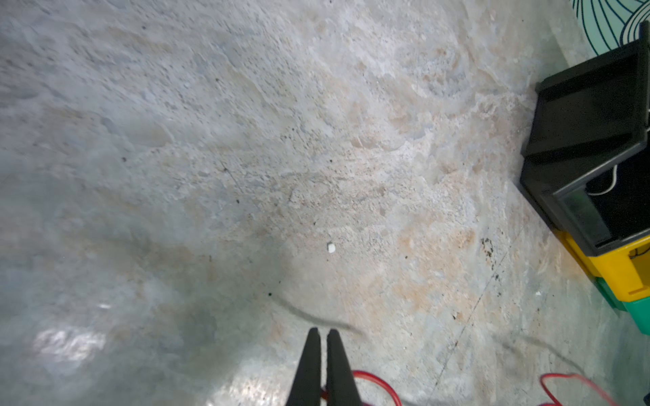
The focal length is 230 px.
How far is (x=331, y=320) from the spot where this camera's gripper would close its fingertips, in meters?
0.04

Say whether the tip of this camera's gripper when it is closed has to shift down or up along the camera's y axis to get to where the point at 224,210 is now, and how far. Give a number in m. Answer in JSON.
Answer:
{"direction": "up", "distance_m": 0.050}

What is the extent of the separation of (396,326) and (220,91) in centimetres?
16.8

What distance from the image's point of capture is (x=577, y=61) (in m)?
0.35

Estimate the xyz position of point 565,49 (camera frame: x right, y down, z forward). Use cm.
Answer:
(35.1, -21.4, 32.8)

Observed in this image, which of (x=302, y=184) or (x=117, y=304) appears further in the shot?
(x=302, y=184)

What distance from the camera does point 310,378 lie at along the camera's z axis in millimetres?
67

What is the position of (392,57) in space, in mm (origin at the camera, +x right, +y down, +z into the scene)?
(53, -104, 167)

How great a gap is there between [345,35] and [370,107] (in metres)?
0.05

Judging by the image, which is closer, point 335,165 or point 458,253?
point 335,165

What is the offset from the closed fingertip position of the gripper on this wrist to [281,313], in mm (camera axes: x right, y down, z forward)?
(-20, 0, 25)

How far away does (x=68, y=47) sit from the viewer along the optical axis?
3.44 inches

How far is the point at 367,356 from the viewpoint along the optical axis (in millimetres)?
142

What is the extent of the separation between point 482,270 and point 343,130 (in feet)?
0.57

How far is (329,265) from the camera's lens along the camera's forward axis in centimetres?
13.4

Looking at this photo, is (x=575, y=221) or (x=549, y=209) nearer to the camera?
(x=575, y=221)

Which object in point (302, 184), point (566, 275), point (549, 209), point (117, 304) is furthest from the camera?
point (566, 275)

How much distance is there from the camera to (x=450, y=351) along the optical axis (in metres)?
0.18

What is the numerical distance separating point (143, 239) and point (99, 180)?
0.03 m

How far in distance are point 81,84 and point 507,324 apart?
0.34m

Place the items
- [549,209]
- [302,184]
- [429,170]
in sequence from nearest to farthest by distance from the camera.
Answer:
[302,184], [429,170], [549,209]

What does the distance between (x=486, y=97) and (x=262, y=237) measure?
250mm

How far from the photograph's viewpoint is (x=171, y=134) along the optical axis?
0.333ft

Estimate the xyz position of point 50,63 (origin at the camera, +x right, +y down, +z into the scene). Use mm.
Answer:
(-101, -51, 85)

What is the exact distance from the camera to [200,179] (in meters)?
0.11

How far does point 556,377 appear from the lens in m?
0.26

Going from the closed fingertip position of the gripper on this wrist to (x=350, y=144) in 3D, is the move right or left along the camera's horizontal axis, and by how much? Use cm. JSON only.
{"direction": "right", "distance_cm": 2.0}
